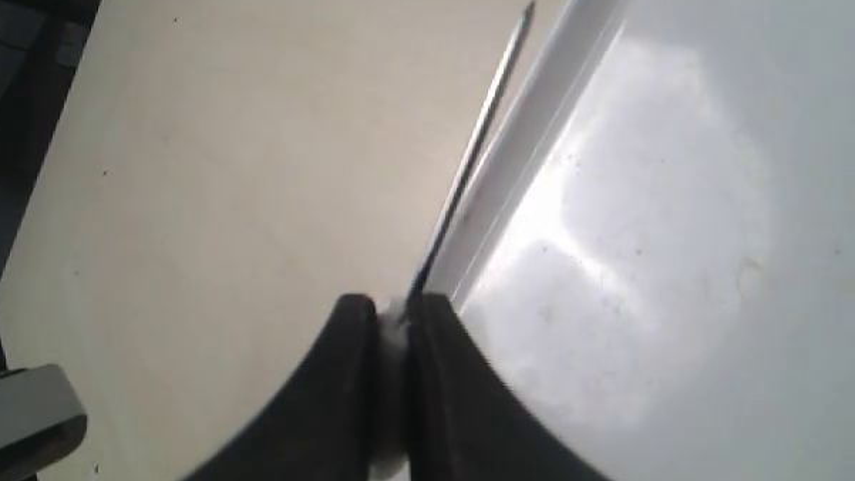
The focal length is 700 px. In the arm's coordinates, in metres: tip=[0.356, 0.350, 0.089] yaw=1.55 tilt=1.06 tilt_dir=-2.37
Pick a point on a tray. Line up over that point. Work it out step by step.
Tray: pixel (648, 269)
Spot straight below the gripper: (697, 362)
Error right in the image ≈ -0.012 m
Error up in the image ≈ 0.026 m
Image right, in the arm's axes = (cos(yaw), sin(yaw)) = (cos(1.55), sin(1.55)) = (0.021, 1.000)
Image up, in the arm's axes = (-sin(yaw), cos(yaw)) = (-1.000, 0.021)
Move = error right * image right + error up * image up = -0.012 * (0.021, 1.000) + 0.026 * (-1.000, 0.021) = (-0.026, -0.011) m
Target = tip + move = (0.356, 0.350) + (-0.026, -0.011) = (0.330, 0.339) m
Distance to move = sqrt((-0.026)^2 + (-0.011)^2) = 0.028 m
Already lined up (within 0.02 m)? 0.028 >= 0.02, so no
